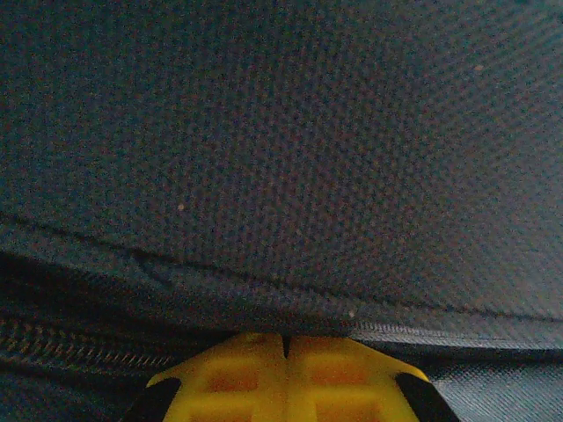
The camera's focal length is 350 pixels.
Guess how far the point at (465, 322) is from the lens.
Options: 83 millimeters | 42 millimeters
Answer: 83 millimeters
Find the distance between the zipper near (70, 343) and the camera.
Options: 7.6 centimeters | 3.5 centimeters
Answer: 7.6 centimeters
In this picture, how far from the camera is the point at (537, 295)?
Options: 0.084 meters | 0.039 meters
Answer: 0.084 meters
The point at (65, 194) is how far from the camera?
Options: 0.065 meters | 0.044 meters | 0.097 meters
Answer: 0.065 meters
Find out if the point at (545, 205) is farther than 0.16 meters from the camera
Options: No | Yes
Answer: No
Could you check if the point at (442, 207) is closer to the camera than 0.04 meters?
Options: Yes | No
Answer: No
